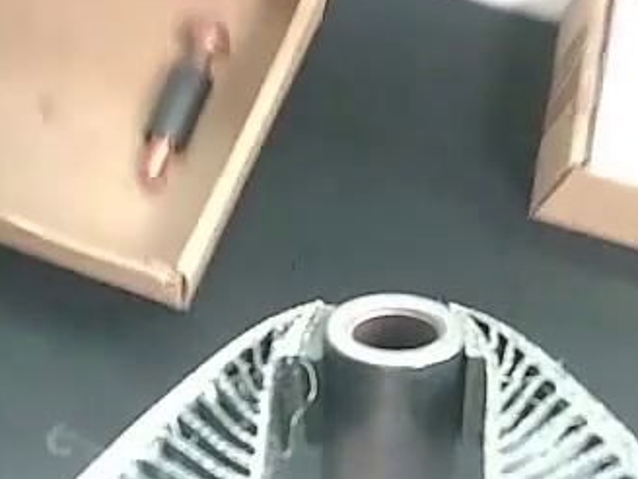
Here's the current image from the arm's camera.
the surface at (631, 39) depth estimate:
392 millimetres
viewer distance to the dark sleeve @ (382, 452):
123 millimetres
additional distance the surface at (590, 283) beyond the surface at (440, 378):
276 millimetres
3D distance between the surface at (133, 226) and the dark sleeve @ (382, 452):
269 millimetres
